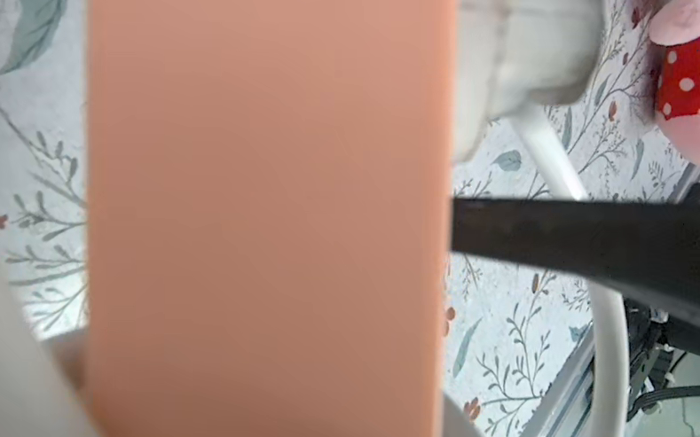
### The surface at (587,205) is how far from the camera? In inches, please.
3.7 inches

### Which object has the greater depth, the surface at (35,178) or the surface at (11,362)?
The surface at (35,178)

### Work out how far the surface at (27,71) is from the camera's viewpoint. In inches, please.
5.1 inches

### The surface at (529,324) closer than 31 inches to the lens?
Yes

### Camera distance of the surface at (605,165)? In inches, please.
15.5 inches

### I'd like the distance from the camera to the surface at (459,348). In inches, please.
11.9 inches

